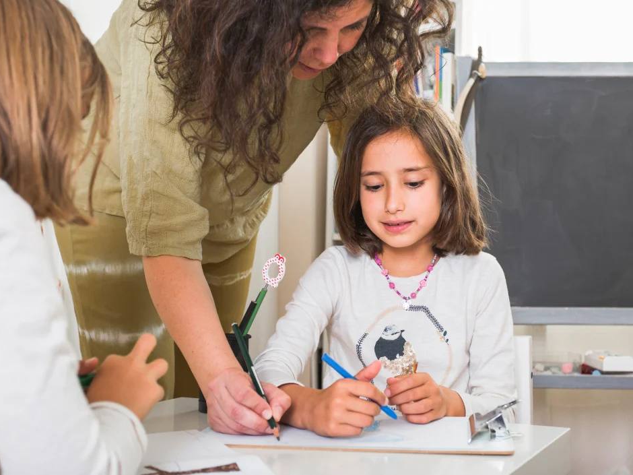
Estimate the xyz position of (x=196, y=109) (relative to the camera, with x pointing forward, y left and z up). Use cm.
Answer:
(85, 15, 16)

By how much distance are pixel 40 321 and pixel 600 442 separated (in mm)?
1950

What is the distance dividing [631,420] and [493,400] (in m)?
1.25

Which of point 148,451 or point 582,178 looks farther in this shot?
point 582,178

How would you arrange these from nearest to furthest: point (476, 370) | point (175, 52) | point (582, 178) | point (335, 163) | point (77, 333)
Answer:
point (175, 52)
point (476, 370)
point (77, 333)
point (582, 178)
point (335, 163)

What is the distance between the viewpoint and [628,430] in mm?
1943

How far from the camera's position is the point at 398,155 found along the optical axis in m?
1.08

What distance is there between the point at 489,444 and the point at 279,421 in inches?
9.4

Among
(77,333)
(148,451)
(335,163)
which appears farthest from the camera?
(335,163)

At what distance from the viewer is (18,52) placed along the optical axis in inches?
16.9

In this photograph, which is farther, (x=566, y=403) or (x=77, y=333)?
(x=566, y=403)

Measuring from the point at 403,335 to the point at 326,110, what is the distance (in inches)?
15.2

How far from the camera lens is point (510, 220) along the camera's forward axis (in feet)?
5.60

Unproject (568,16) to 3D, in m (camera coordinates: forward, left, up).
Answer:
(2.01, -0.77, 0.68)

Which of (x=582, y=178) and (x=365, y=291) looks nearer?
(x=365, y=291)

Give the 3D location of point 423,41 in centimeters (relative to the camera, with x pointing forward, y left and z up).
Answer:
(100, -16, 30)

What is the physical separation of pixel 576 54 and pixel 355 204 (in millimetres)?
1242

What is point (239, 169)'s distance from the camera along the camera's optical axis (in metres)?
0.98

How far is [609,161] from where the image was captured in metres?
1.68

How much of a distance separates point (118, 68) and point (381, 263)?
532 millimetres

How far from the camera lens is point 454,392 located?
2.87 ft

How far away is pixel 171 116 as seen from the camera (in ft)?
2.73

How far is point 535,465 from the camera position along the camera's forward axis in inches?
24.1
